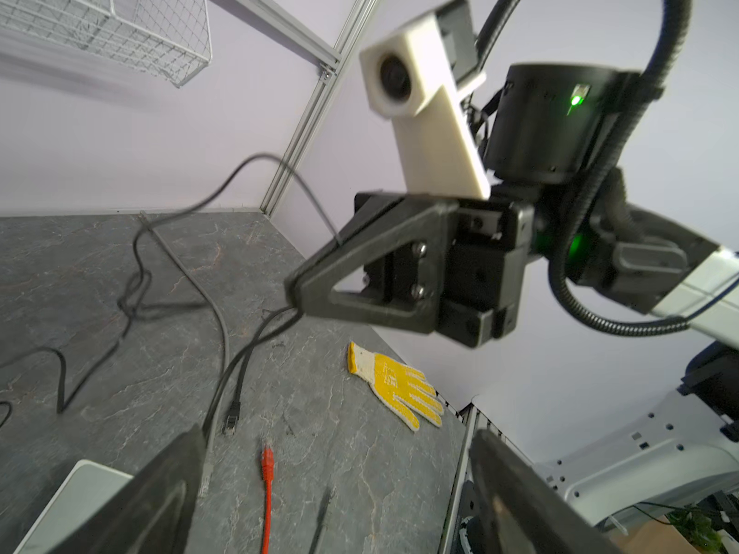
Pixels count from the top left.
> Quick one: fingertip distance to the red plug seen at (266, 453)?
My estimate: 13.1 inches.
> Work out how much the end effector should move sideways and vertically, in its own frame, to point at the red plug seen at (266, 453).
You'd move 2.9 inches to the left and 10.4 inches down.
